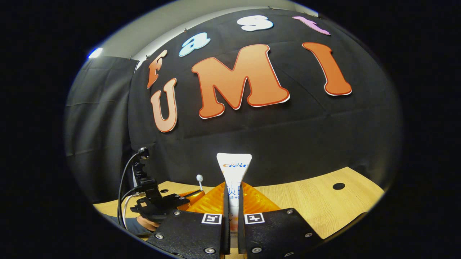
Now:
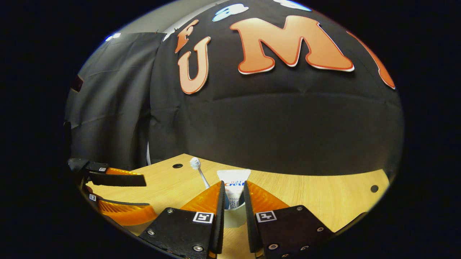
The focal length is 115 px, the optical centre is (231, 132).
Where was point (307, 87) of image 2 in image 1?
[249, 125]
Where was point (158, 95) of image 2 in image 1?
[136, 130]
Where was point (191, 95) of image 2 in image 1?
[165, 133]
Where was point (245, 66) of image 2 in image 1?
[204, 112]
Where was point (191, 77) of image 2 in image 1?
[164, 118]
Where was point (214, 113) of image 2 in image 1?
[185, 148]
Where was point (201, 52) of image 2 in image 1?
[170, 95]
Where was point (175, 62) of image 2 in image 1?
[148, 98]
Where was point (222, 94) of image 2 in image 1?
[189, 134]
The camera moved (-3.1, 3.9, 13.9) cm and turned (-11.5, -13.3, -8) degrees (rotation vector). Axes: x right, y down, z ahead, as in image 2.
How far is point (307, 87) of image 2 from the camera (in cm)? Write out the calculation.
In image 1: (249, 125)
Lens distortion: too large to triangulate
Estimated depth ≈ 23.1 cm
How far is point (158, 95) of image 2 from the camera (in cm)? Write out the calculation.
In image 1: (136, 130)
Lens distortion: too large to triangulate
Estimated depth ≈ 64.9 cm
